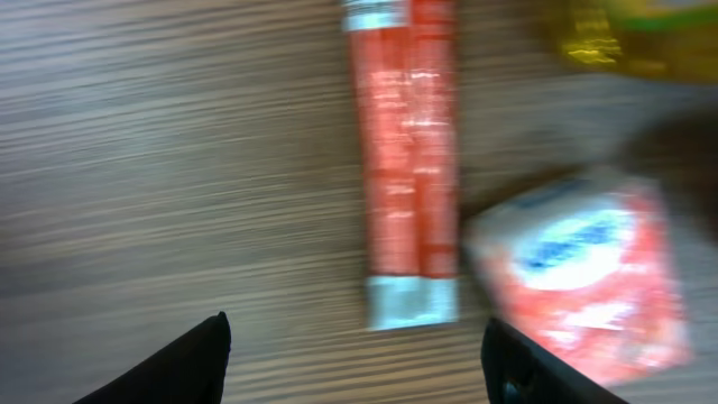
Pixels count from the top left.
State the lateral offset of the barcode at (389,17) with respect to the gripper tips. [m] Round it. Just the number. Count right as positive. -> 0.01
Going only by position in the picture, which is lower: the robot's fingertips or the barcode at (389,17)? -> The robot's fingertips.
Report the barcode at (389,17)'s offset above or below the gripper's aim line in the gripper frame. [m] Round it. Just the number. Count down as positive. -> -0.08
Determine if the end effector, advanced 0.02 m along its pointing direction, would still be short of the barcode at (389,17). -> Yes.
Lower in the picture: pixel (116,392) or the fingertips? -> Pixel (116,392).
